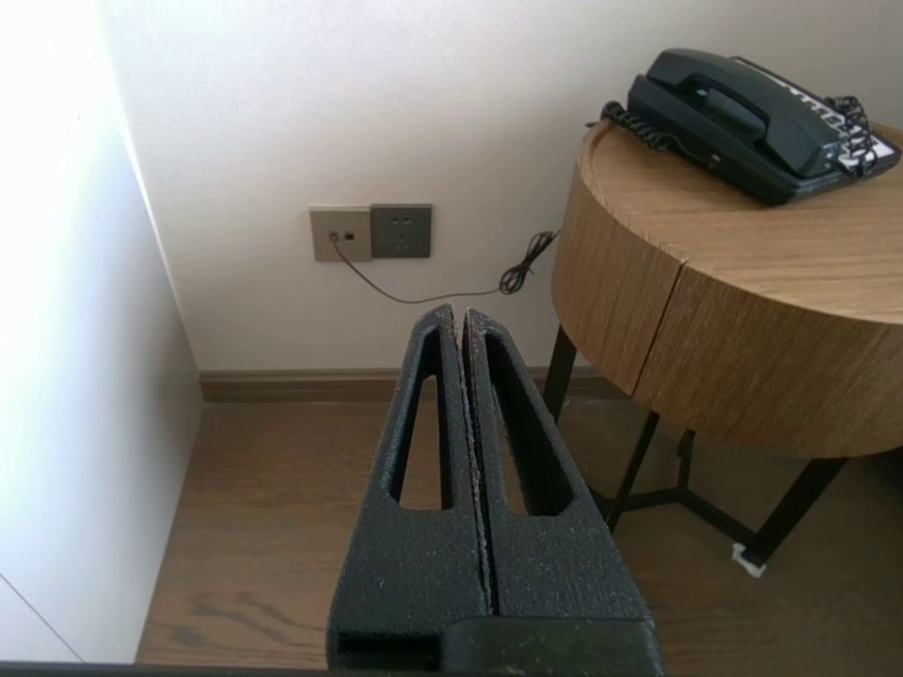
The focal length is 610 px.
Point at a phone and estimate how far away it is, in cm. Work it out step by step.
Location: (786, 142)
Endpoints: (631, 87), (878, 173)
Span in pixels = √((878 - 631)² + (173 - 87)²) = 262 px
Real span ≈ 23.2 cm
Depth = focal length · real span / span in pixels = 610 · 23.2 / 262 = 54.0 cm
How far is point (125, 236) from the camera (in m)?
0.816
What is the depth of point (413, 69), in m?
0.760
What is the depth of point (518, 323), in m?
1.118
